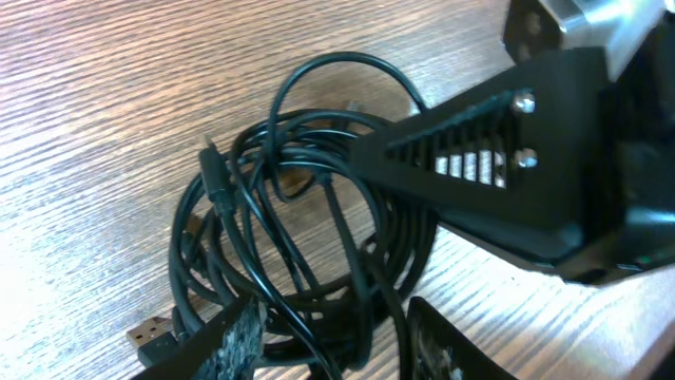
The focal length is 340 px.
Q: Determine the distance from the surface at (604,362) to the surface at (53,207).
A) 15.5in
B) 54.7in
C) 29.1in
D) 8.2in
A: A) 15.5in
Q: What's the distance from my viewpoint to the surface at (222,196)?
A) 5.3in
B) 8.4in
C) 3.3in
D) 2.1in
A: A) 5.3in
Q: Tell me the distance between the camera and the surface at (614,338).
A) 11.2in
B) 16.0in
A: A) 11.2in
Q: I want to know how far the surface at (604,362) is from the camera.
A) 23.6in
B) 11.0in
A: B) 11.0in
